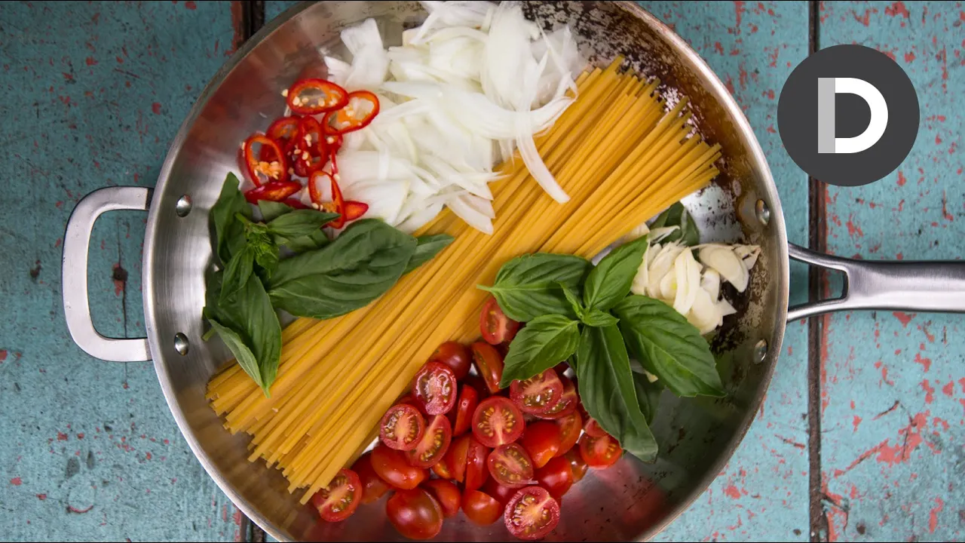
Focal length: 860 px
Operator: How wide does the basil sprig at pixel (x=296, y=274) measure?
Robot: 10.5 centimetres
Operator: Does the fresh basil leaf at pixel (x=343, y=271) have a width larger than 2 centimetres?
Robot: Yes
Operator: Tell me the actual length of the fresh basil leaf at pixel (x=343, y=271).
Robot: 7.2 centimetres
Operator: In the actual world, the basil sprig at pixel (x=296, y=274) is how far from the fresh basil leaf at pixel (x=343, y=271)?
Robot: 2.3 centimetres
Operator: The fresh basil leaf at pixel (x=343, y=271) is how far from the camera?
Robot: 40.4 centimetres
